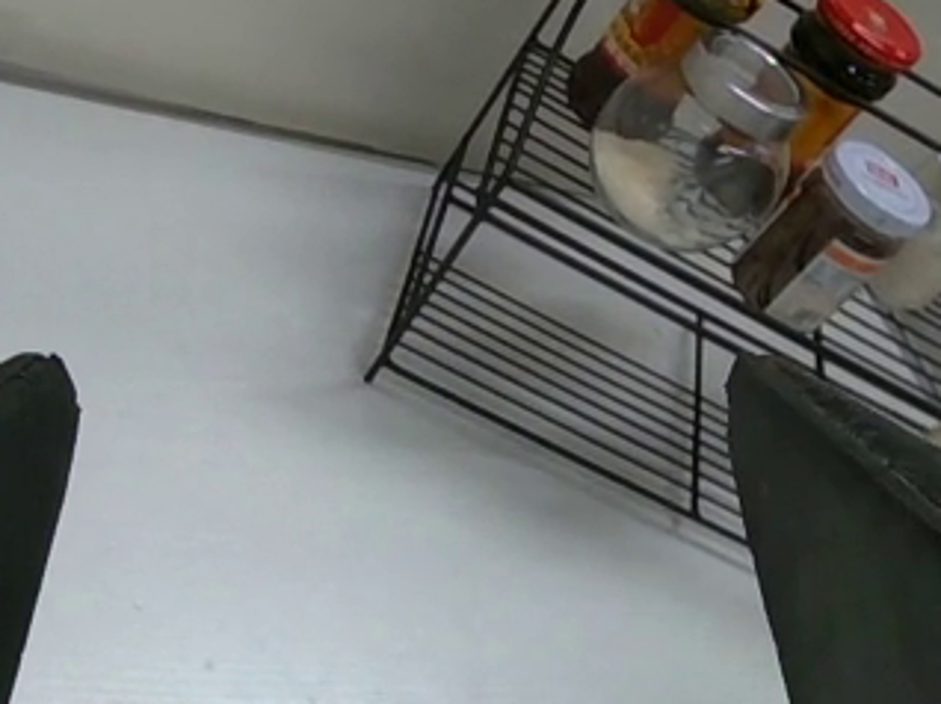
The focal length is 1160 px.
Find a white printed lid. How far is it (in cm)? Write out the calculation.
Position in the image: (880, 190)
Opposite edges: (834, 147), (920, 233)
Size in the image = √((920 − 834)² + (233 − 147)²) = 122 px
Physical size ≈ 6.0 cm
Depth = focal length × physical size / size in the image = 1160 × 6.0 / 122 = 57.0 cm
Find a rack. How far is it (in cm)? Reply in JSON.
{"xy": [602, 368], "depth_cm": 76.6}
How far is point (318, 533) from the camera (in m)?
0.581
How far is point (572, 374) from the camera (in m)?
0.750
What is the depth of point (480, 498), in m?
0.646
